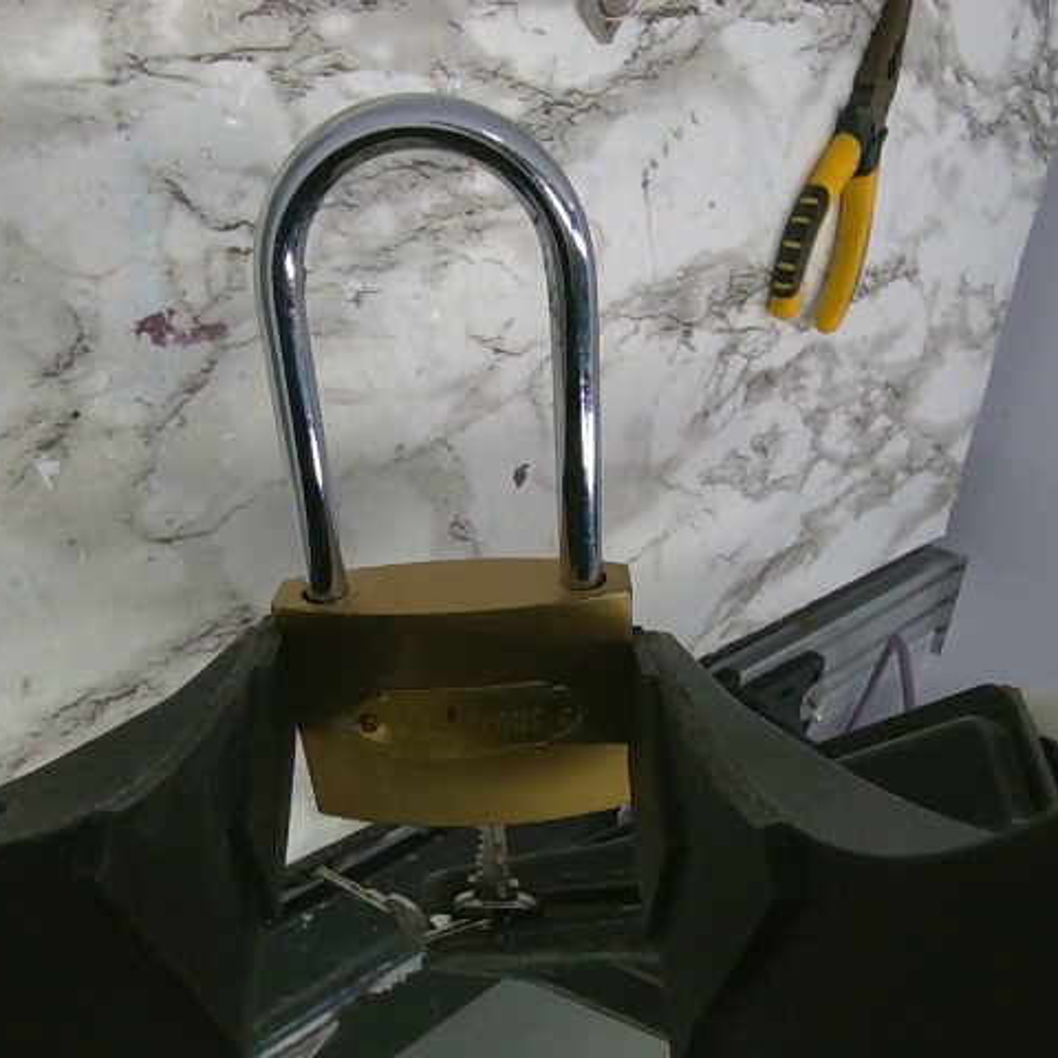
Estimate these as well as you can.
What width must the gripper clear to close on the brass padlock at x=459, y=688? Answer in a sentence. That'd be about 4.7 cm.
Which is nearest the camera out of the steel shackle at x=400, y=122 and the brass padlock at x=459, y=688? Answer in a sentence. The steel shackle is closer to the camera.
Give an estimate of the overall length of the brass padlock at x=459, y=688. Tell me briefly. About 11.4 cm, I think.
